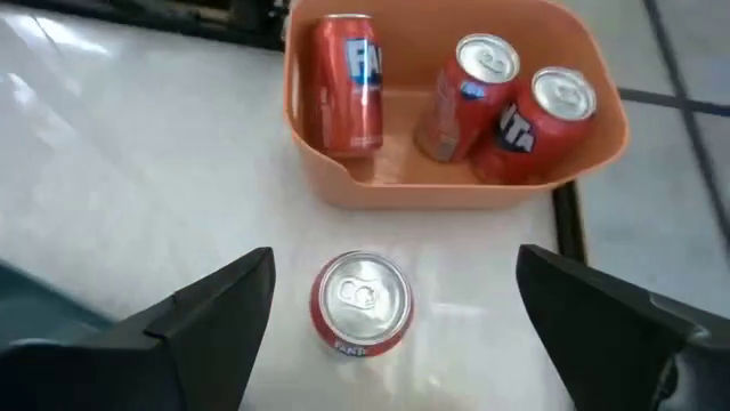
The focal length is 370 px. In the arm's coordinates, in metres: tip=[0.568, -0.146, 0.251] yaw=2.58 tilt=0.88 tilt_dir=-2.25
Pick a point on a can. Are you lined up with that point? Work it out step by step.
Can: pixel (364, 303)
Going straight down, the gripper lands at: (355, 336)
Offset right in the image ≈ 0.004 m
Offset up in the image ≈ 0.019 m
Image right, in the arm's axes = (cos(yaw), sin(yaw)) = (cos(2.58), sin(2.58)) = (-0.846, 0.533)
Image up, in the arm's axes = (-sin(yaw), cos(yaw)) = (-0.533, -0.846)
Move = offset right × image right + offset up × image up = 0.004 × (-0.846, 0.533) + 0.019 × (-0.533, -0.846) = (-0.014, -0.014) m
Goal = tip + move = (0.568, -0.146) + (-0.014, -0.014) = (0.554, -0.160) m
Length of the move = √((-0.014)² + (-0.014)²) = 0.01980 m
Lined up (within 0.02 m)? 0.01980 < 0.02, so yes
